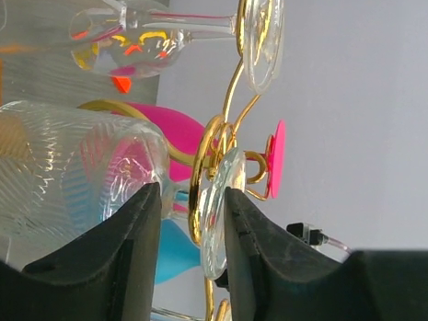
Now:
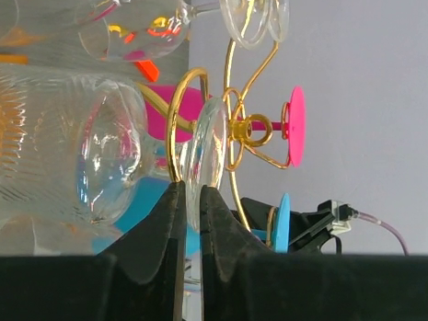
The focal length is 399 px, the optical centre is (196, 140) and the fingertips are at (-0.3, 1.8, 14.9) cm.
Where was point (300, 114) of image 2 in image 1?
[281, 148]
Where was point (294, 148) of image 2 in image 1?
[275, 181]
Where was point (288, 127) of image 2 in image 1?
[271, 160]
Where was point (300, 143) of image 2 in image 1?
[278, 176]
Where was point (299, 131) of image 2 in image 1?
[279, 164]
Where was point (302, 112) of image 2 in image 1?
[282, 146]
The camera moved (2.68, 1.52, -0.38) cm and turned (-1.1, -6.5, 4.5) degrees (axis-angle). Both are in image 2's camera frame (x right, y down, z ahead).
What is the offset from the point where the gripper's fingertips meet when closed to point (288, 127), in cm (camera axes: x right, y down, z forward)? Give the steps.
In image 1: (271, 160)
Lens distortion: small
Without the rotation = (271, 160) rotated by (1.1, 6.5, -4.5) degrees = (320, 145)
Disparity in x = 320 − 288 = 32 px
Pixels from centre = 320 − 196 = 124 px
Depth = (focal length × move right − pixels from centre × move ahead) / disparity = (399 × 2.68 − 124 × (-0.38)) / 32 = (1069.32 − (-47.12)) / 32 = 1116.44 / 32 = 34.9 cm
Right of the camera = (x − centre x) × depth / focal length = (288 − 196) × 34.9 / 399 = 8.0 cm
Down from the camera = (y − centre y) × depth / focal length = (127 − 140) × 34.9 / 399 = -1.1 cm
Offset = (right, down, depth) − fingertips = (8.0, -1.1, 34.9) − (-0.3, 1.8, 14.9) = (8.3, -2.9, 20.0) cm
Between the fingers? no
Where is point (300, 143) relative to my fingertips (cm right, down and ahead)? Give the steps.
In image 1: (278, 176)
Lens distortion: small
Without the rotation = (278, 176) rotated by (1.1, 6.5, -4.5) degrees = (329, 161)
Disparity in x = 329 − 300 = 29 px
Pixels from centre = 329 − 196 = 133 px
Depth = (focal length × move right − pixels from centre × move ahead) / disparity = (399 × 2.68 − 133 × (-0.38)) / 29 = (1069.32 − (-50.54)) / 29 = 1119.86 / 29 = 38.6 cm
Right of the camera = (x − centre x) × depth / focal length = (300 − 196) × 38.6 / 399 = 10.1 cm
Down from the camera = (y − centre y) × depth / focal length = (143 − 140) × 38.6 / 399 = 0.3 cm
Offset = (right, down, depth) − fingertips = (10.1, 0.3, 38.6) − (-0.3, 1.8, 14.9) = (10.4, -1.5, 23.7) cm
Between the fingers? no
